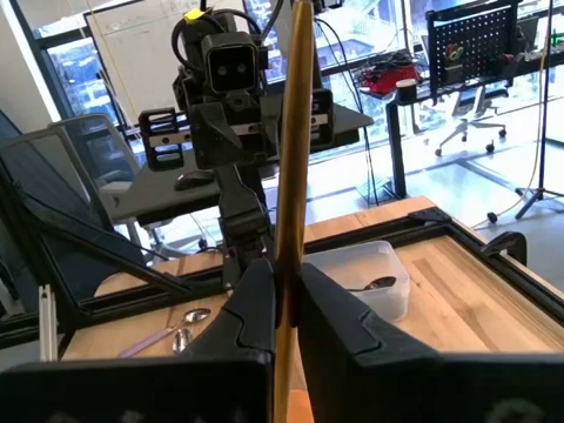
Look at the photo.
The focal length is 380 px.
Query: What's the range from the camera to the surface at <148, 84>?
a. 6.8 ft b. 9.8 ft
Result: b.
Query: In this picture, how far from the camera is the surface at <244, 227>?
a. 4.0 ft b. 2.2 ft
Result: b.
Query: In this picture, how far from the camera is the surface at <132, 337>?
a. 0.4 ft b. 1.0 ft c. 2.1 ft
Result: c.
